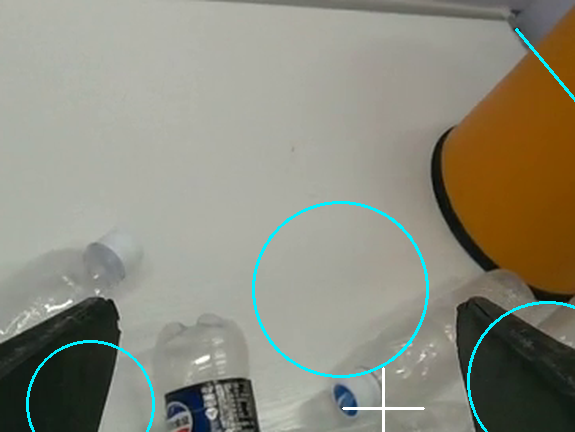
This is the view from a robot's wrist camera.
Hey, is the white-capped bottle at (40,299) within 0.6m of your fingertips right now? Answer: yes
